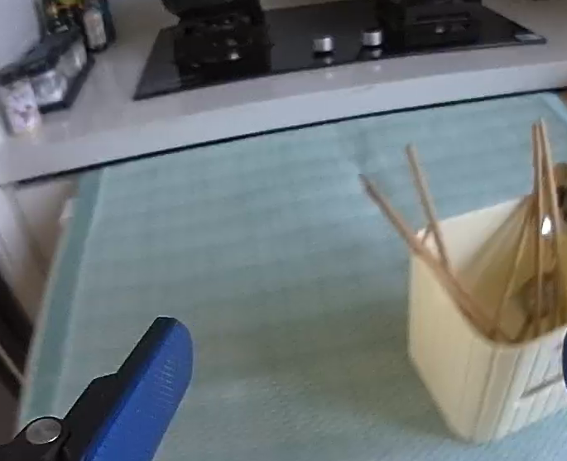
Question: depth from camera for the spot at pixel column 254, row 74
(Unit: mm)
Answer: 817 mm

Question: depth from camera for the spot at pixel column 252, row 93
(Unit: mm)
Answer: 762 mm

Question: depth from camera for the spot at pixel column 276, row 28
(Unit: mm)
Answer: 1014 mm

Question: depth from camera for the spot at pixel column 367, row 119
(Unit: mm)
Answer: 756 mm

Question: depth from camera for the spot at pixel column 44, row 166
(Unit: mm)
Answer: 747 mm

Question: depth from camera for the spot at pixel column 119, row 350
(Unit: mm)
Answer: 477 mm

